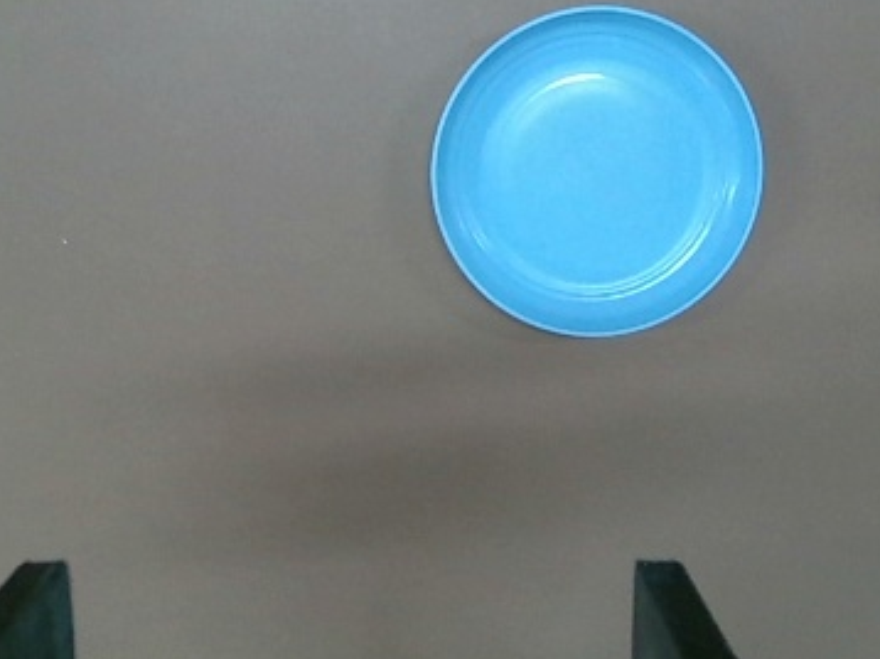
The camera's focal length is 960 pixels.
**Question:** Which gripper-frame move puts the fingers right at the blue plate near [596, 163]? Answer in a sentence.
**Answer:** It needs 12.0 cm to the right, 6.1 cm up and 42.5 cm forward.

